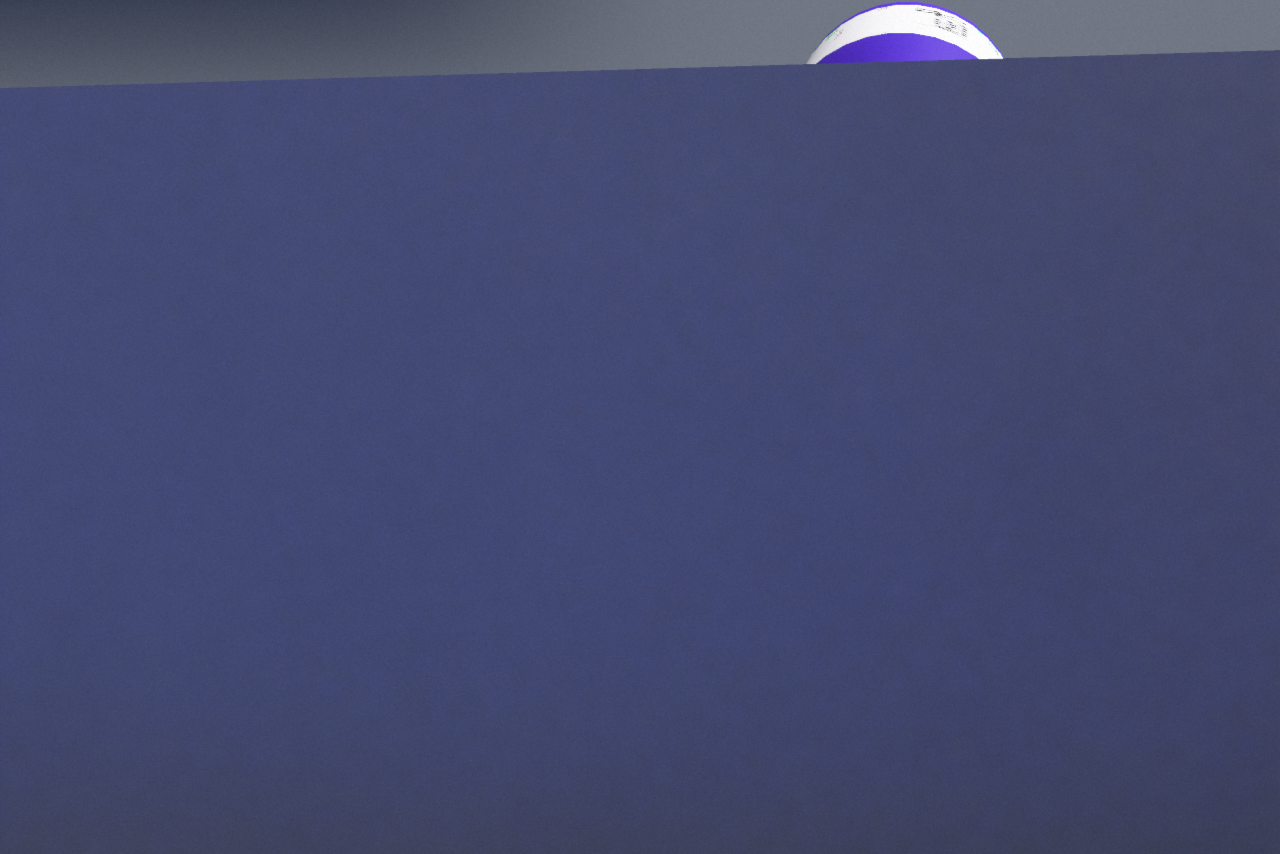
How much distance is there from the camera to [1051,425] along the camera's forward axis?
58.3 centimetres

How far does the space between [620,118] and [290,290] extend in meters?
0.075

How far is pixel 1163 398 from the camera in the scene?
0.580 meters

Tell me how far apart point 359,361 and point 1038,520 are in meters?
0.139

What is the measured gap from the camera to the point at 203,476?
0.604 meters

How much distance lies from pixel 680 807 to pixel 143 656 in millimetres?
114

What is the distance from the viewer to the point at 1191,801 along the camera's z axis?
1.921ft

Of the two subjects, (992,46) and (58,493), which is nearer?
(58,493)

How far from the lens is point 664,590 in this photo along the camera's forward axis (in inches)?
23.40

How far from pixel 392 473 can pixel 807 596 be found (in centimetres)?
8.7

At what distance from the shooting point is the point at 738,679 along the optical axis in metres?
0.594

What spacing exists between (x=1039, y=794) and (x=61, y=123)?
238 mm

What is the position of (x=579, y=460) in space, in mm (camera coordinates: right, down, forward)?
(-12, 7, 594)

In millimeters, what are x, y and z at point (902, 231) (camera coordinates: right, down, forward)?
(52, -38, 583)

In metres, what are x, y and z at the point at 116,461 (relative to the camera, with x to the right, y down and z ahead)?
(-0.107, 0.007, 0.606)

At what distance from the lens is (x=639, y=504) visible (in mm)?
594

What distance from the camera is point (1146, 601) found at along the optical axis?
0.583m

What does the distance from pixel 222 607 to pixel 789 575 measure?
11.6cm

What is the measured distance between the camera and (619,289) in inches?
23.26

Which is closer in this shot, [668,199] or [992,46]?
[668,199]
